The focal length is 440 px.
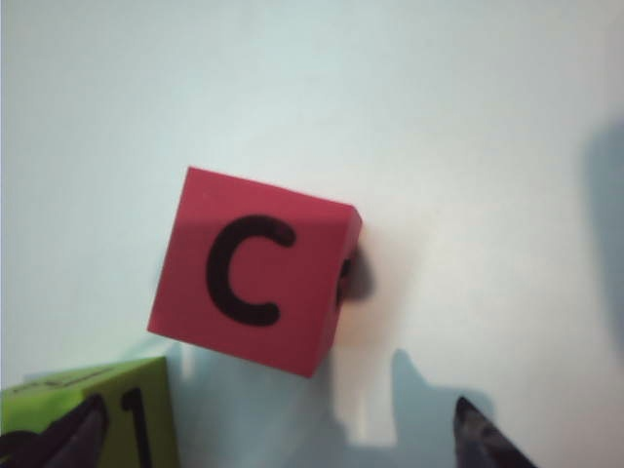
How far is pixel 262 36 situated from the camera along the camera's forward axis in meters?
0.183

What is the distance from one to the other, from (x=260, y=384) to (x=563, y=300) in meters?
0.117

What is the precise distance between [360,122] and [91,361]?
148 millimetres

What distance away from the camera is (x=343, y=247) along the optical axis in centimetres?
12.5

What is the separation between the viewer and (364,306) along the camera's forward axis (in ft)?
0.558

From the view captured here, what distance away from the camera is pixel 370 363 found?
0.168 m

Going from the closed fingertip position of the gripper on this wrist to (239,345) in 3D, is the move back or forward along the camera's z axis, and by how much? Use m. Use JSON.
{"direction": "forward", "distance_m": 0.031}

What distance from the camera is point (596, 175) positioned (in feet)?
0.525

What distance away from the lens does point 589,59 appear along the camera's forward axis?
0.534 feet

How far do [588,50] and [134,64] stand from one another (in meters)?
0.181

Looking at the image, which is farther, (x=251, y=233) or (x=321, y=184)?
(x=321, y=184)

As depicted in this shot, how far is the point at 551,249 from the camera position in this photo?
0.528ft

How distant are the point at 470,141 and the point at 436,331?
72 millimetres

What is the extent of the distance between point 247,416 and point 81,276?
0.092 m

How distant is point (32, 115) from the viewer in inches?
7.76

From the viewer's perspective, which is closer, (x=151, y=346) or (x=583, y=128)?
(x=583, y=128)

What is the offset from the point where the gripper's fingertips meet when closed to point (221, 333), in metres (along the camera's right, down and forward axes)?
(-0.019, -0.010, 0.031)

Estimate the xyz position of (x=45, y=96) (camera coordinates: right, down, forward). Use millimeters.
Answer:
(-122, -62, 197)

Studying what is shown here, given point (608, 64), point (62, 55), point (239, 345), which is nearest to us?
point (239, 345)

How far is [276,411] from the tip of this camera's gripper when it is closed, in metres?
0.084

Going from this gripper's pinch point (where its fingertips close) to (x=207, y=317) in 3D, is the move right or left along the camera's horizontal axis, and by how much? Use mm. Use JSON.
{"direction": "left", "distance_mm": 23}

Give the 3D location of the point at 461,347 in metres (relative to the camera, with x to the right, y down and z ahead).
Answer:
(0.052, 0.041, 0.164)

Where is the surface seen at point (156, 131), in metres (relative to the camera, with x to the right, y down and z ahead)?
(-0.069, -0.044, 0.188)

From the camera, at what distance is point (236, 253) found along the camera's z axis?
0.416ft

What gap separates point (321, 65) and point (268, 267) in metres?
0.095

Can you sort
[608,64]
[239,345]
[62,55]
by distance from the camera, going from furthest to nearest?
1. [62,55]
2. [608,64]
3. [239,345]

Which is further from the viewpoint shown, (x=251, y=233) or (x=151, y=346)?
(x=151, y=346)
